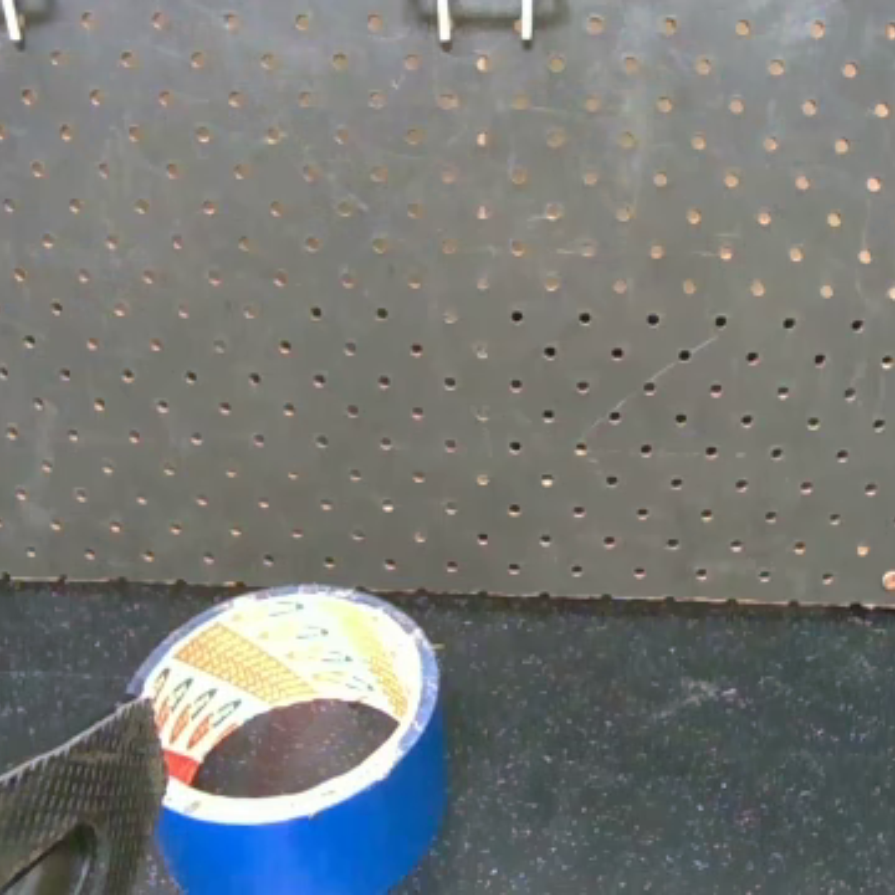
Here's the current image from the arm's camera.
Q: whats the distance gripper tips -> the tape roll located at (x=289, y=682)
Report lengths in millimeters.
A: roughly 208 mm
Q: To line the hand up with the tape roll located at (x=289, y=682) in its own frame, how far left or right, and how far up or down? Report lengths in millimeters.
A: You'd move 91 mm left and 129 mm down.
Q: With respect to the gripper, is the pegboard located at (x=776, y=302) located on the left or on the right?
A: Right, judging by the image.
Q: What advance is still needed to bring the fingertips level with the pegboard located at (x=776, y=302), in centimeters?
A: 22 cm in the pointing direction.
